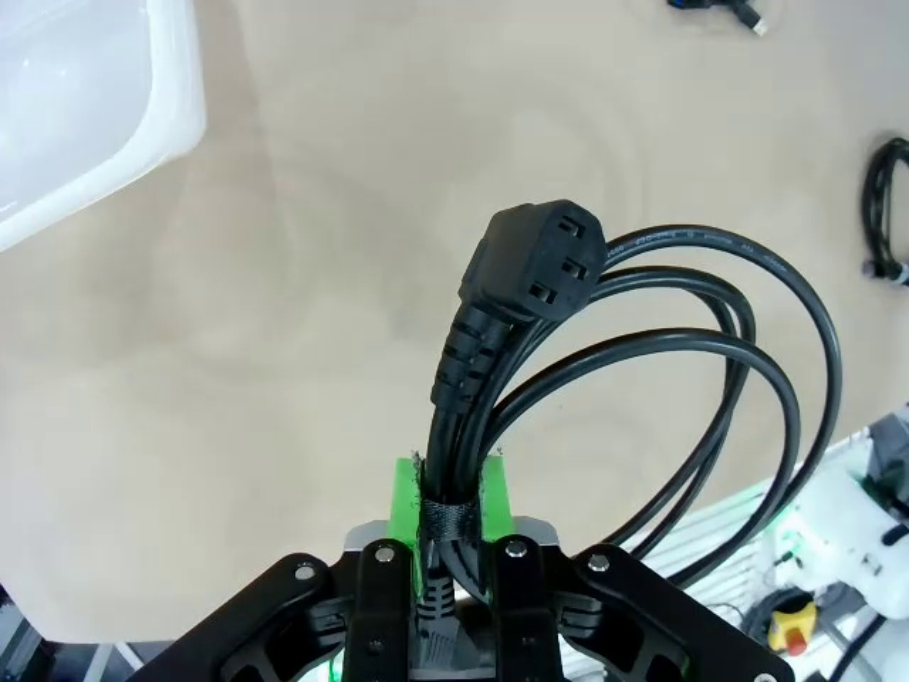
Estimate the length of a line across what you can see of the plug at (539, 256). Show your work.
Real size ≈ 3.2 cm
Opposite edges: (512, 323), (562, 201)
Apparent size = sqrt((562 - 512)^2 + (323 - 201)^2) = 132 px
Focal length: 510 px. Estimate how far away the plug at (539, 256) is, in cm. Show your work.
Distance from the camera = focal length * real size / apparent size = 510 * 3.2 / 132 = 12.4 cm
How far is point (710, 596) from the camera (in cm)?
66.2
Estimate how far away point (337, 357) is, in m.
0.322
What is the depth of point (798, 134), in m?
0.323
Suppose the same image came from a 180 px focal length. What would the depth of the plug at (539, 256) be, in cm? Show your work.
Distance from the camera = focal length * real size / apparent size = 180 * 3.2 / 132 = 4.4 cm
